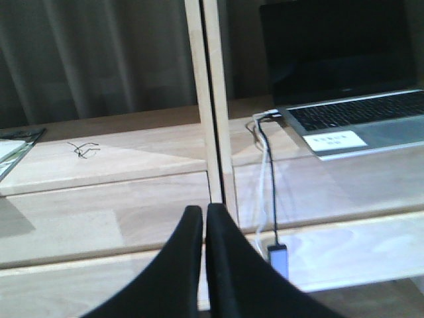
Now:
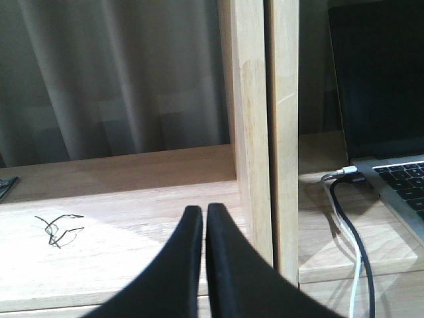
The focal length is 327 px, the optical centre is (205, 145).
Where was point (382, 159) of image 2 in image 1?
[294, 104]
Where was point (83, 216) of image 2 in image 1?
[98, 144]
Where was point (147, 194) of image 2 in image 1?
[140, 132]
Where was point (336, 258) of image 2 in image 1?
[254, 151]
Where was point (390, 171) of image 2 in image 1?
[297, 110]
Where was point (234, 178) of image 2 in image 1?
[200, 121]
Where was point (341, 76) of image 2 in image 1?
[269, 51]
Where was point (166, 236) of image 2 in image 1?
[155, 149]
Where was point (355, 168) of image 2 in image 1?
[276, 110]
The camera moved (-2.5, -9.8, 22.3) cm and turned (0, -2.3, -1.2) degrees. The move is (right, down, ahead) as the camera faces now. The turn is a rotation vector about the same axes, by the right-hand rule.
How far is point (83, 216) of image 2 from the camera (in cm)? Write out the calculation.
In image 1: (98, 144)
Lens distortion: small
Corrected for the turn = (98, 144) rotated by (0, 2.3, 1.2) degrees = (112, 142)
Shift in y = 142 - 216 = -74 px
Pixels from centre = 142 - 145 = -3 px
Depth = (focal length · move down - pixels from centre · move ahead) / shift = (327 · (-9.8) - (-3) · 22.3) / (-74) = (-3204.6 - (-66.9)) / (-74) = -3137.7 / (-74) = 42.4 cm
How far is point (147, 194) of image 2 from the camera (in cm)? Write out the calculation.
In image 1: (140, 132)
Lens distortion: small
Corrected for the turn = (140, 132) rotated by (0, 2.3, 1.2) degrees = (154, 131)
Shift in y = 131 - 194 = -63 px
Pixels from centre = 131 - 145 = -14 px
Depth = (focal length · move down - pixels from centre · move ahead) / shift = (327 · (-9.8) - (-14) · 22.3) / (-63) = (-3204.6 - (-312.2)) / (-63) = -2892.4 / (-63) = 45.9 cm
